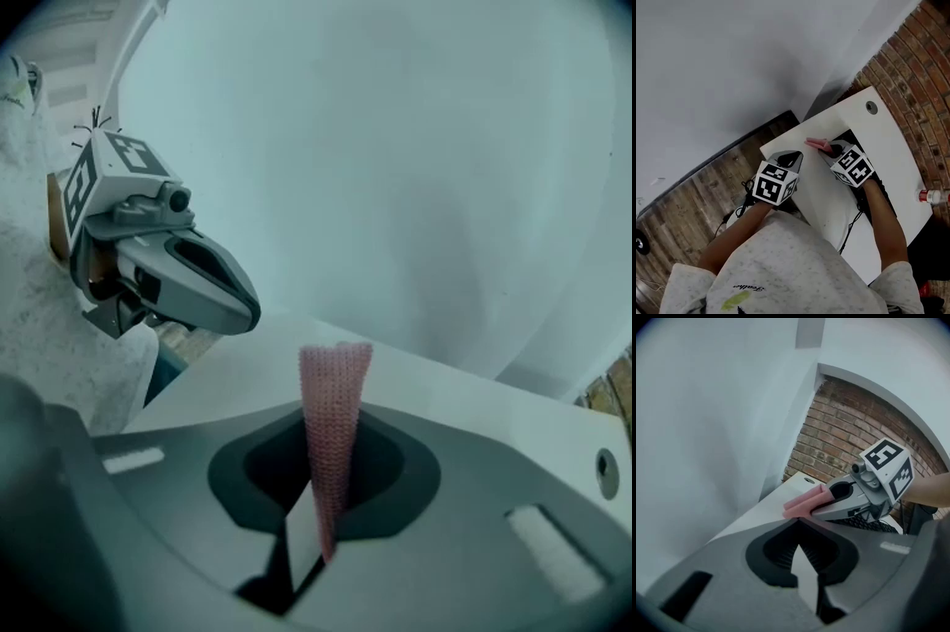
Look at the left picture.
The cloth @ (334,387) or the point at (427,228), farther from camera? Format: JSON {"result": "point at (427,228)"}
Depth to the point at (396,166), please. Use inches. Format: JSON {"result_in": 10.9}
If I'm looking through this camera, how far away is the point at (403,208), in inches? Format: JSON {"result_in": 12.5}
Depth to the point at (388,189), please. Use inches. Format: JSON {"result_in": 12.2}
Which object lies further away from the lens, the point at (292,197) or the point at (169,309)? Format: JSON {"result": "point at (292,197)"}
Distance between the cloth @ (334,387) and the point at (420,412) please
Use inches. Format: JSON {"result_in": 4.9}
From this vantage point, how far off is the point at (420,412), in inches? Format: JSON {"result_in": 5.6}
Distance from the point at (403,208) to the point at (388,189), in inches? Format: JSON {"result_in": 2.0}
